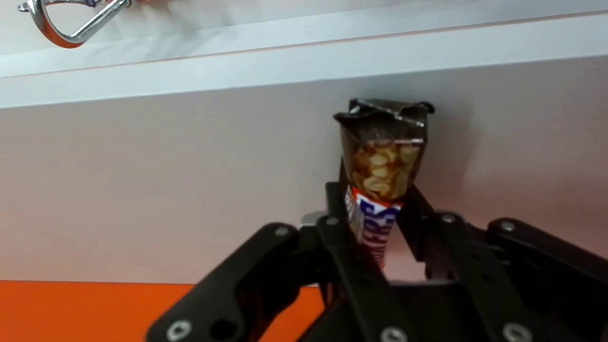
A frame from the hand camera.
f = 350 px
- Given pixel (118, 38) and pixel (395, 202), return the one farther from the camera. Use a full sentence.
- Comparing how far pixel (118, 38) and pixel (395, 202) are from the camera, the farther is pixel (118, 38).
- What's the depth of pixel (547, 152) in this frame? Use a full sentence.
- In this image, the depth of pixel (547, 152) is roughly 15 cm.
- Which sits closer to the camera, pixel (575, 242) or pixel (352, 162), in this frame? Use a full sentence.
- Comparing pixel (575, 242) and pixel (352, 162), the smaller distance from the camera belongs to pixel (352, 162).
- Quick one: pixel (595, 79) or pixel (187, 206), which is farther out from the camera? Use a full sentence.
- For pixel (187, 206) versus pixel (595, 79), the deeper object is pixel (187, 206).
- In the actual world, pixel (187, 206) is how far from pixel (575, 242)? Use a full sentence.
- In the real scene, pixel (187, 206) and pixel (575, 242) are separated by 22 cm, point to point.
- Pixel (395, 202) to pixel (547, 152), how far? Use a full sentence.
- The segment joining pixel (395, 202) and pixel (547, 152) has a length of 7 cm.
